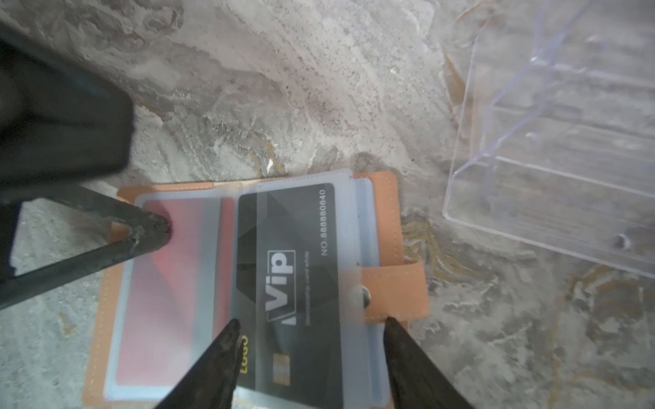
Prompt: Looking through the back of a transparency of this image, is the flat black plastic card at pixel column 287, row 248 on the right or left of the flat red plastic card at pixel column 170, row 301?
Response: Left

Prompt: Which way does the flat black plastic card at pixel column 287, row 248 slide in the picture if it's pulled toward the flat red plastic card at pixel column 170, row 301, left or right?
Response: Left

